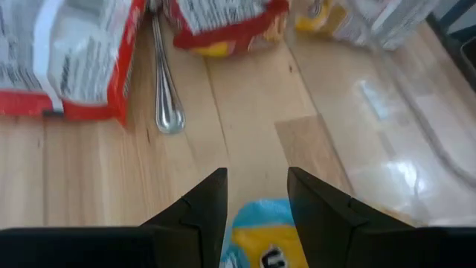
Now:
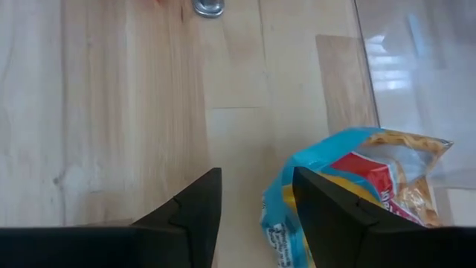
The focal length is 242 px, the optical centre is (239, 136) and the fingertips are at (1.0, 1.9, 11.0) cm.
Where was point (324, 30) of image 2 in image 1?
[281, 117]
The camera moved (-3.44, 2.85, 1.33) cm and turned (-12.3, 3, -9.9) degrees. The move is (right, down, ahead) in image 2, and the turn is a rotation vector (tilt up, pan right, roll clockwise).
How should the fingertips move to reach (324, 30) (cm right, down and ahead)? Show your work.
Match in image 1: (281, 117)
Lens distortion: small
With the camera's turn undone = (281, 117) rotated by (12.3, -3, 9.9) degrees = (277, 70)
Parallax in x = 277 − 324 = -47 px
Pixels from centre = 277 − 239 = 38 px
Depth = (focal length × move right − pixels from centre × move ahead) ÷ parallax = (242 × (-3.44) − 38 × 1.33) ÷ (-47) = (-832.48 − 50.54) ÷ (-47) = -883.02 ÷ (-47) = 18.8 cm
Right of the camera = (x − centre x) × depth ÷ focal length = (324 − 239) × 18.8 ÷ 242 = 6.6 cm
Down from the camera = (y − centre y) × depth ÷ focal length = (30 − 136) × 18.8 ÷ 242 = -8.2 cm
Offset = (right, down, depth) − fingertips = (6.6, -8.2, 18.8) − (1.0, 1.9, 11.0) = (5.6, -10.1, 7.8) cm
Between the fingers? no
